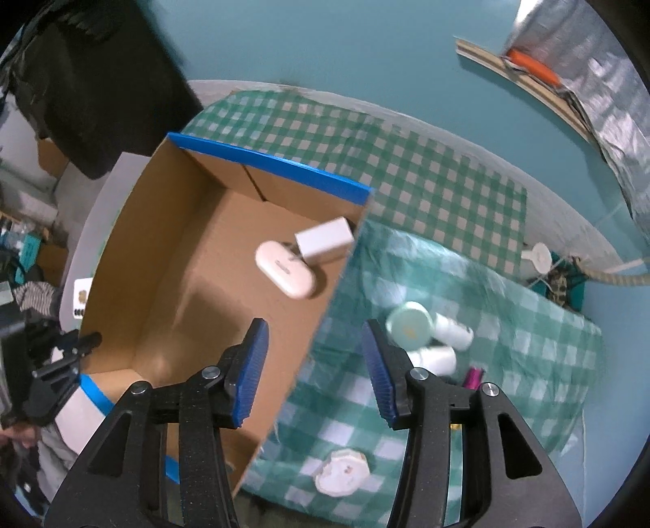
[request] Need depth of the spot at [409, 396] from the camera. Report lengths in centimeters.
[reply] Roughly 7.0 centimeters
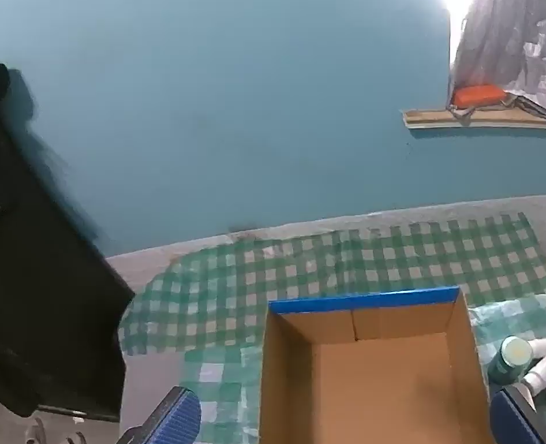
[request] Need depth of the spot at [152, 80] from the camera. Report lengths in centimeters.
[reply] Roughly 76.5 centimeters
